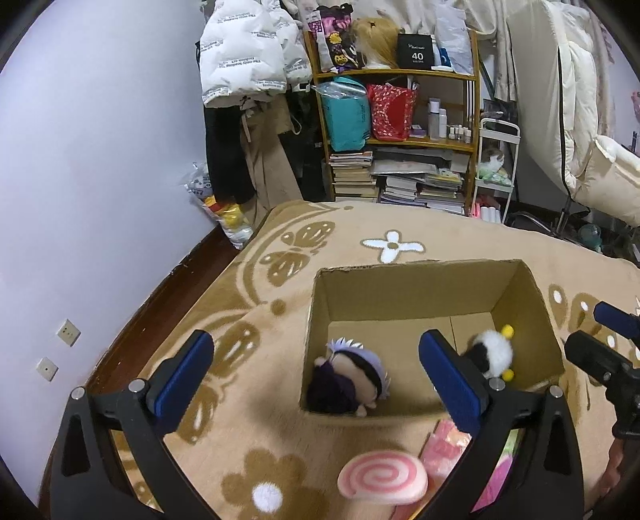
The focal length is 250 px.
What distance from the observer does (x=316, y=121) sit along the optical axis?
1.07 m

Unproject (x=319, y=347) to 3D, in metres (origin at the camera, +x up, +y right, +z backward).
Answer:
(-0.086, 0.004, -0.234)

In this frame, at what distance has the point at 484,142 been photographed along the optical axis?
90.0 cm

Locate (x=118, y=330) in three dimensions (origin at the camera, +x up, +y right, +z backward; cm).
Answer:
(-31.4, -89.3, -81.3)

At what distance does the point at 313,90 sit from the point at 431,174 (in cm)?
64.6

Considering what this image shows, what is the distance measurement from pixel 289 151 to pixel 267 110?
0.23 m

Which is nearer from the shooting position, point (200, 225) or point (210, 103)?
point (210, 103)

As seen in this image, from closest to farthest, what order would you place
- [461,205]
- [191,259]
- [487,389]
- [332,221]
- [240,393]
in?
[487,389], [240,393], [332,221], [461,205], [191,259]

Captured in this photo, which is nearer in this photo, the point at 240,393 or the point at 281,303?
the point at 240,393

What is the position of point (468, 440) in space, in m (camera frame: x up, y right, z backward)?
(-0.192, 0.162, -0.172)

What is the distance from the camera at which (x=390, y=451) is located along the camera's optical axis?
16.9cm

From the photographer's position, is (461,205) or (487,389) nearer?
(487,389)

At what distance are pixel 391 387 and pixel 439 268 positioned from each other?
0.15 m

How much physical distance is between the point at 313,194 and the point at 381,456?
46.31 inches

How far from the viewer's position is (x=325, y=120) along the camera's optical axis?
942 millimetres

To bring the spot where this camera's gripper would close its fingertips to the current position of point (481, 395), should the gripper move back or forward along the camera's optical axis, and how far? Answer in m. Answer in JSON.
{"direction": "back", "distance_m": 0.074}

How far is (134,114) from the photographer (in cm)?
68.5

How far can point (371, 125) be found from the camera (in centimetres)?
94.2

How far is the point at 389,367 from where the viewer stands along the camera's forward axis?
269 mm

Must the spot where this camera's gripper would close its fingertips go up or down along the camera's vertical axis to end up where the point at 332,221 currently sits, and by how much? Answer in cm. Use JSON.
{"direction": "up", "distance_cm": 12.1}

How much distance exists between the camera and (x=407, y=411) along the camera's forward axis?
8.93 inches

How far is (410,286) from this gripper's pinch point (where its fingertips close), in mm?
164

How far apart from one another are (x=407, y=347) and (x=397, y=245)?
20.5 cm

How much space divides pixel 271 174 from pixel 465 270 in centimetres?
101.5

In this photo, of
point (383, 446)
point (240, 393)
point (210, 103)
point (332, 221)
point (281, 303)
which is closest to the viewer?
point (383, 446)

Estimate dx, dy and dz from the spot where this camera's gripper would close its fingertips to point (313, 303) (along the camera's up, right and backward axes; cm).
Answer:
(-0.3, -0.2, -9.1)

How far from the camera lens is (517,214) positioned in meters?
1.02
